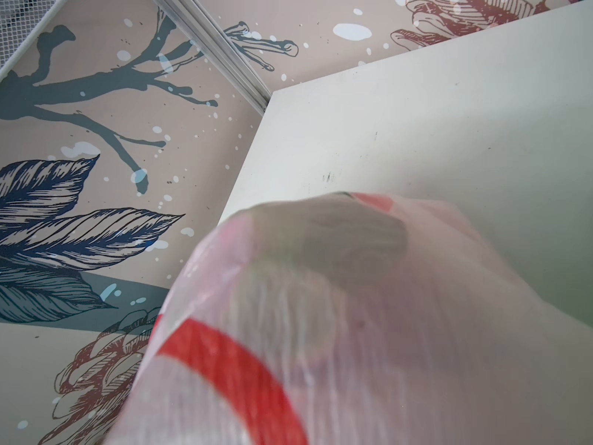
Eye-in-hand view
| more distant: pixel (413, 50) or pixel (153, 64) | Pixel (153, 64) |
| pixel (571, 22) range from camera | 25.2 centimetres |
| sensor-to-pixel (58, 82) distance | 39.1 centimetres |
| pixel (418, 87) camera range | 34.4 centimetres |
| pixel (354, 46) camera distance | 42.9 centimetres |
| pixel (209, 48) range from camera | 52.5 centimetres |
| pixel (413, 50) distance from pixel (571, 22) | 18.1 centimetres |
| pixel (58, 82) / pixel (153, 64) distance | 14.2 centimetres |
